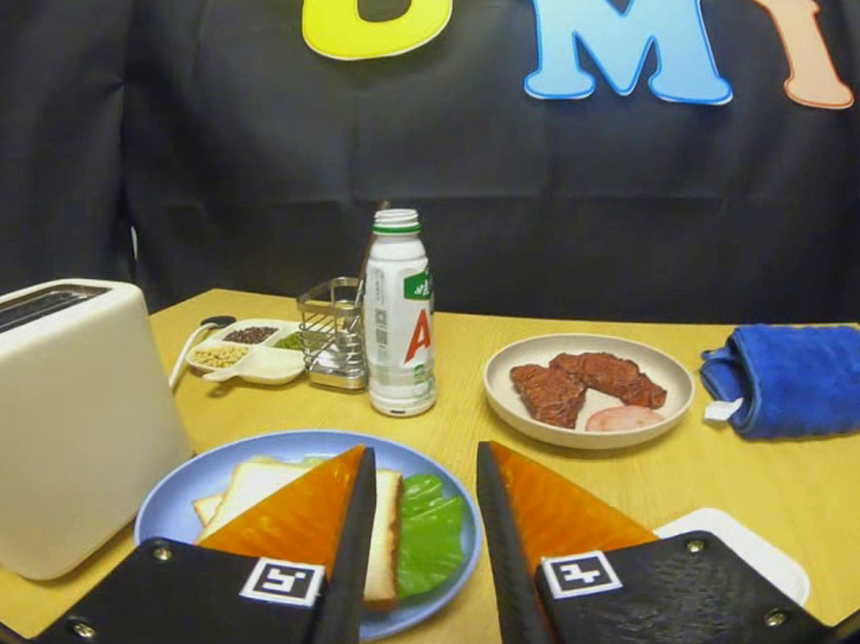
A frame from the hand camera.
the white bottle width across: 59 millimetres.
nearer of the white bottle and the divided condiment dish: The white bottle.
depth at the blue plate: 206 millimetres.
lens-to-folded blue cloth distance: 284 millimetres.
